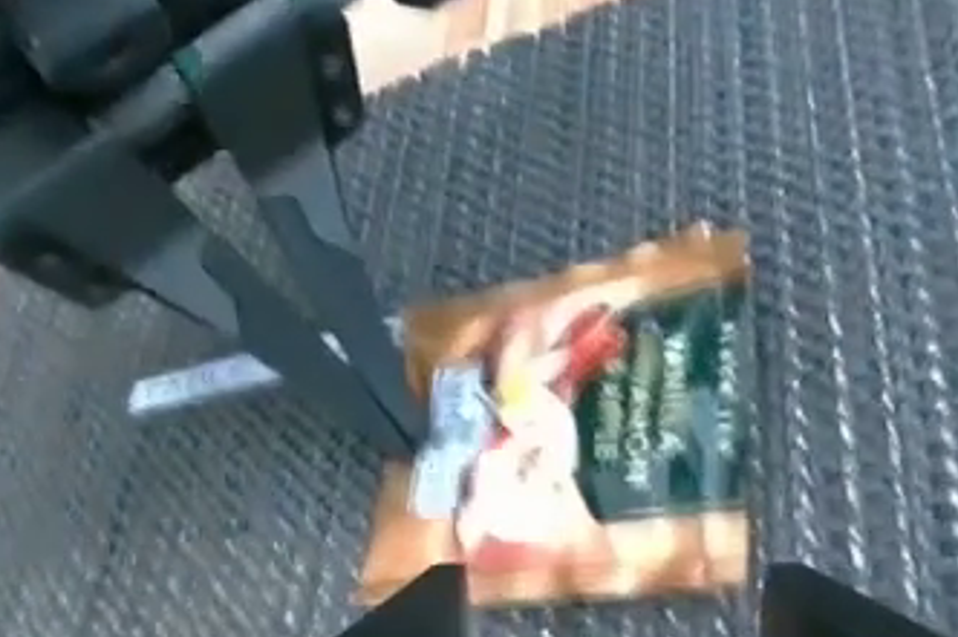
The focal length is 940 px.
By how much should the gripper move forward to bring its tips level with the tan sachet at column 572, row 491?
roughly 2.6in

